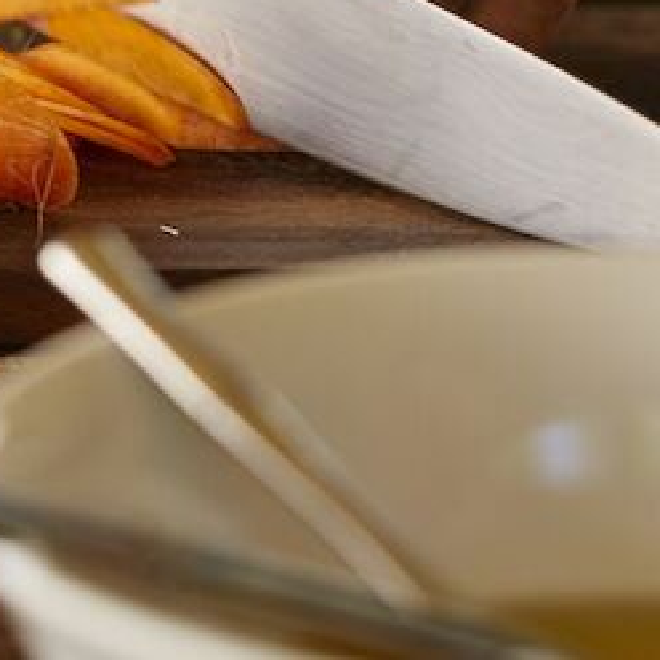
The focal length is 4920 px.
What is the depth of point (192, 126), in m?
1.349
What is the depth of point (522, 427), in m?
0.931
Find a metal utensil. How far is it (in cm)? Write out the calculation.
Location: (230, 408)
Opposite edges: (59, 238), (421, 600)
Span in pixels = √((421 − 59)² + (600 − 238)²) = 512 px
True span ≈ 9.5 cm
Distance = focal length × true span ÷ span in pixels = 4920 × 9.5 ÷ 512 = 91.3 cm
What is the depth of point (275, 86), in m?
1.351
